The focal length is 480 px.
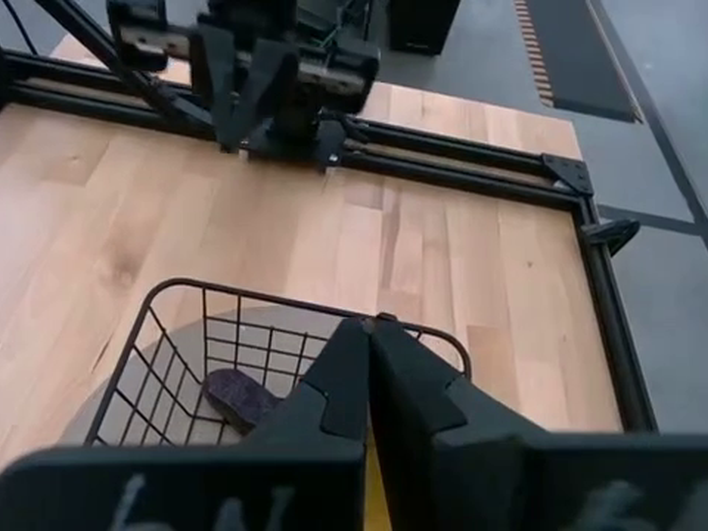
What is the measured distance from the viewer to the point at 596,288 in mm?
569

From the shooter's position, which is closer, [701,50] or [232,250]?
[232,250]

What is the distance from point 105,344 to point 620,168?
8.818 feet

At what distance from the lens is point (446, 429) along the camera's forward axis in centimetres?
6.1

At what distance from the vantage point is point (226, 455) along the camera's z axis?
0.03 m

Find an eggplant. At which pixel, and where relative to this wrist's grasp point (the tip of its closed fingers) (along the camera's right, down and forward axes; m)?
(236, 391), offset (-0.102, 0.087, 0.282)

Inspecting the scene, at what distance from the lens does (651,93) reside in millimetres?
3024

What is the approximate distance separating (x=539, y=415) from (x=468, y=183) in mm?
300

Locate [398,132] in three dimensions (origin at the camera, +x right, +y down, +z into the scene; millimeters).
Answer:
(60, -182, 653)

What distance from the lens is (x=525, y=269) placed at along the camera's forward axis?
1.891 ft

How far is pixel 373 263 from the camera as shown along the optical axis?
535 millimetres

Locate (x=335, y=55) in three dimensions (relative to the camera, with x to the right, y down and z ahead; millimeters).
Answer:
(-14, -153, 344)

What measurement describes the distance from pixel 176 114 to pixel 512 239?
44.2cm

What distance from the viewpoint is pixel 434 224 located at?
1.929 feet

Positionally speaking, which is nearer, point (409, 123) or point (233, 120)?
point (233, 120)

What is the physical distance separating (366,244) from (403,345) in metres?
0.46

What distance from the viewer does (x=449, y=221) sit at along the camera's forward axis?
596 mm

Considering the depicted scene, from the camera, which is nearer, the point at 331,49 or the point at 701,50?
the point at 331,49
